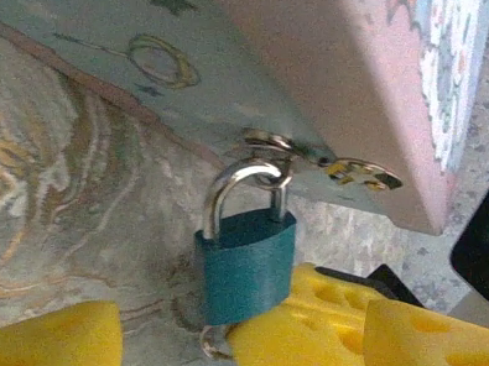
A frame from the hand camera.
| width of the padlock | 24 millimeters |
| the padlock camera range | 112 millimeters |
